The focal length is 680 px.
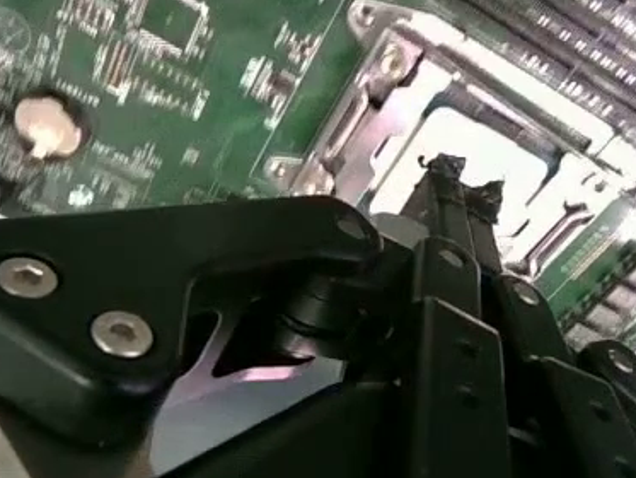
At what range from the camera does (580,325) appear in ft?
0.723

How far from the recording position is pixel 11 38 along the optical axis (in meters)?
0.205

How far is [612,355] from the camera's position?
0.115 meters

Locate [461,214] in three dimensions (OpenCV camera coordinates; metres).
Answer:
(0.030, -0.005, 0.141)

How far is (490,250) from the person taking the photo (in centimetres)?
13.4

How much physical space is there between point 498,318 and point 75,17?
14.9cm

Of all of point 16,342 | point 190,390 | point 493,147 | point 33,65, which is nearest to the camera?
point 16,342

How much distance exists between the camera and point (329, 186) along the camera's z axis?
207 mm

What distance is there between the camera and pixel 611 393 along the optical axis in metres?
0.093

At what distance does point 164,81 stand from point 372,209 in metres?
0.071

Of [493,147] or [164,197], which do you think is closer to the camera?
[493,147]

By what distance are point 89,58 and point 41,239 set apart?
0.135m

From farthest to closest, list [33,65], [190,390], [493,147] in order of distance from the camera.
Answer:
1. [33,65]
2. [493,147]
3. [190,390]

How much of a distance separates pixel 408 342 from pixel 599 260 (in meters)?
0.143

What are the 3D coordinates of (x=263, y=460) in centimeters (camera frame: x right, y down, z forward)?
(-0.6, 2.3, 7.0)

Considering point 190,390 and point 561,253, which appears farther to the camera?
point 561,253

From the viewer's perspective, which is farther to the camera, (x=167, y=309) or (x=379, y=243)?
(x=379, y=243)

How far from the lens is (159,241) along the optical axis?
0.091 meters

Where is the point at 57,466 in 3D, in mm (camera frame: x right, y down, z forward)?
(-26, 23, 70)

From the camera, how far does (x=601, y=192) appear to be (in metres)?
0.193

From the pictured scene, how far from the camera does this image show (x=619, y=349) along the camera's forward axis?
0.118 metres

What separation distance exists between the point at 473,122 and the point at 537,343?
3.60 inches
